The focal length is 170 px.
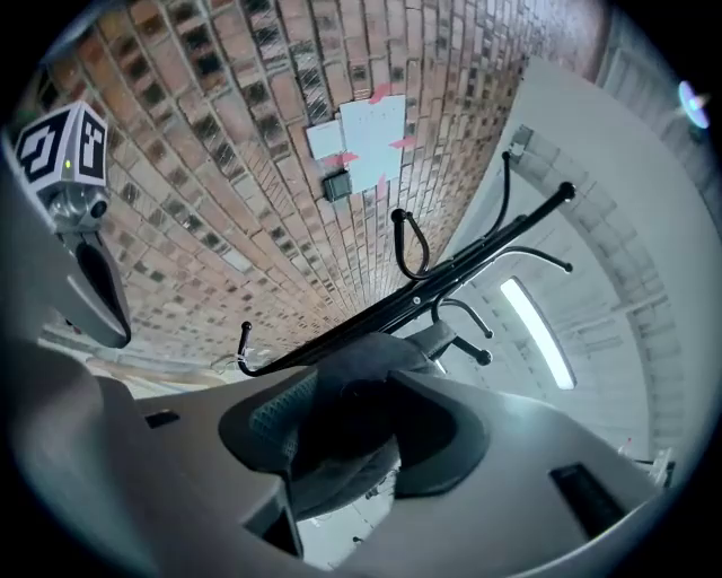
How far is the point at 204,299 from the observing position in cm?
56.2

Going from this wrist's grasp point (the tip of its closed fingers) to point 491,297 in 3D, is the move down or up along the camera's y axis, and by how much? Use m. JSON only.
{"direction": "down", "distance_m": 0.079}

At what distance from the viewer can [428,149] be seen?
524mm

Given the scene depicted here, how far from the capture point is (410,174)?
597 millimetres

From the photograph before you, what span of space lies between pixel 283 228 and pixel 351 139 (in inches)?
13.71

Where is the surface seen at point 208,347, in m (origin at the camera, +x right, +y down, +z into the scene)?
(-0.932, 0.378, 0.826)

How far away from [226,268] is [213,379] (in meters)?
0.42

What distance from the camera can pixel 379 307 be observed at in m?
0.25

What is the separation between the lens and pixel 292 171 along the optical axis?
0.39 meters

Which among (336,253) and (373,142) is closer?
(373,142)

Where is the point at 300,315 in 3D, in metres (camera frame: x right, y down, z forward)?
(-0.397, 0.201, 1.140)

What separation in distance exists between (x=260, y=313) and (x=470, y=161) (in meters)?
1.39

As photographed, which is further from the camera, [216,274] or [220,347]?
[220,347]

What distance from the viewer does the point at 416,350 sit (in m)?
0.14

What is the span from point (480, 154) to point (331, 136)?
2.719ft

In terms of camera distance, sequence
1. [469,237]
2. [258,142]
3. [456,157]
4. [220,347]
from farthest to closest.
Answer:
[469,237] > [220,347] > [456,157] > [258,142]

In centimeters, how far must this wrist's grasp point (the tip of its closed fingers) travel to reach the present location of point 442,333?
13.1

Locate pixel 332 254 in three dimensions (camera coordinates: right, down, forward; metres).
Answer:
(-0.120, -0.151, 0.788)

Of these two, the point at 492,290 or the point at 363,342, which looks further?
the point at 492,290

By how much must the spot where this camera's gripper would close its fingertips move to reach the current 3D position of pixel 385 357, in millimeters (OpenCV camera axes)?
(26, -3, 8)

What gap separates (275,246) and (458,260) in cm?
57.2

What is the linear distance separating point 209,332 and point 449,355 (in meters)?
3.61

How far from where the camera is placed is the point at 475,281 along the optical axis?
1.90 metres

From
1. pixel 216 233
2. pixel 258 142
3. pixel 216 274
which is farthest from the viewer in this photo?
pixel 216 274

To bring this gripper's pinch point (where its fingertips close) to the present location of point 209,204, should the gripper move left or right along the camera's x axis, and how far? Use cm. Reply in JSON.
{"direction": "left", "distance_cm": 37.8}

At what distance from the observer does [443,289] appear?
0.25 metres

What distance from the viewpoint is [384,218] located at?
755 mm
